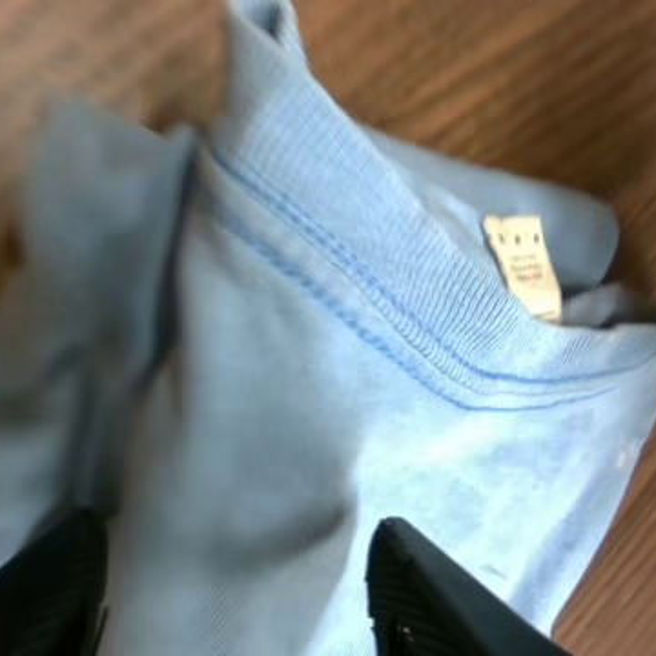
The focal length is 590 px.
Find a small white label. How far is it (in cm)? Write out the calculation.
Pixel: (514, 230)
Edge pixels: (510, 217), (539, 319)
Apparent size = √((539 - 510)² + (319 - 217)²) = 106 px
Physical size ≈ 3.0 cm
Distance = focal length · physical size / apparent size = 590 · 3.0 / 106 = 16.7 cm
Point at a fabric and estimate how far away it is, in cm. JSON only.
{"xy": [266, 374], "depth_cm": 14.5}
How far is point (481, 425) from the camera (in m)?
0.17
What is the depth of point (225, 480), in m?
0.15
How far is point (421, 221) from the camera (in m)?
0.14
